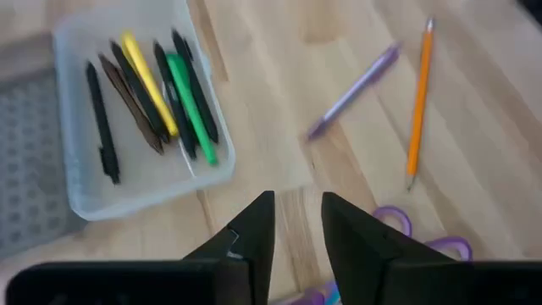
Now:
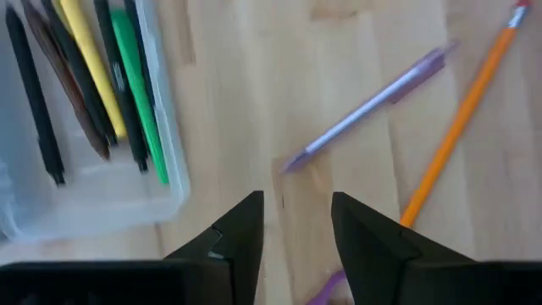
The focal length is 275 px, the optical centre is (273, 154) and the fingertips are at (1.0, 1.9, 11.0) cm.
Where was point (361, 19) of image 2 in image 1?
[338, 39]
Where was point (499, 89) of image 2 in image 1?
[440, 64]
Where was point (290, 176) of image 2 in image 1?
[315, 142]
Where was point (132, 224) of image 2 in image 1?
[181, 197]
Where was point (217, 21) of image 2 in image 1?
[242, 53]
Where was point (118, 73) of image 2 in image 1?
[172, 88]
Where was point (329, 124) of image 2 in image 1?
[334, 101]
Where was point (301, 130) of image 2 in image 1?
[314, 106]
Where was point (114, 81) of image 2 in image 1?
[168, 95]
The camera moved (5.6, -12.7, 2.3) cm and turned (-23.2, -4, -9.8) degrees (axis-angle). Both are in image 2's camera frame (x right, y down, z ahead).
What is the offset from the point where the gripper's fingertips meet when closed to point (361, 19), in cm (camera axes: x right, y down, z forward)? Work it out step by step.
Same point in image 1: (338, 39)
Lens distortion: small
Corrected for the turn = (338, 39) rotated by (23.2, 4, 9.8) degrees = (420, -113)
Parallax in y = -113 − 19 = -132 px
Pixels from centre = -113 − 154 = -267 px
Depth = (focal length × move down − pixels from centre × move ahead) / parallax = (275 × (-12.7) − (-267) × 2.3) / (-132) = (-3492.5 − (-614.1)) / (-132) = -2878.4 / (-132) = 21.8 cm
Right of the camera ≈ 7.0 cm
Down from the camera ≈ -10.9 cm
From the fingertips = (right, down, depth) − fingertips = (7.0, -10.9, 21.8) − (1.0, 1.9, 11.0) = (6.0, -12.8, 10.8) cm
Would closing now pinch that exact spot? no
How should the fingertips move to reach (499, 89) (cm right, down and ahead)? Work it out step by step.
Same point in image 1: (440, 64)
Lens distortion: small
Corrected for the turn = (440, 64) rotated by (23.2, 4, 9.8) degrees = (541, -52)
Parallax in y = -52 − 89 = -141 px
Pixels from centre = -52 − 154 = -206 px
Depth = (focal length × move down − pixels from centre × move ahead) / parallax = (275 × (-12.7) − (-206) × 2.3) / (-141) = (-3492.5 − (-473.8)) / (-141) = -3018.7 / (-141) = 21.4 cm
Right of the camera ≈ 17.8 cm
Down from the camera ≈ -5.2 cm
From the fingertips = (right, down, depth) − fingertips = (17.8, -5.2, 21.4) − (1.0, 1.9, 11.0) = (16.8, -7.1, 10.4) cm
Would closing now pinch that exact spot? no
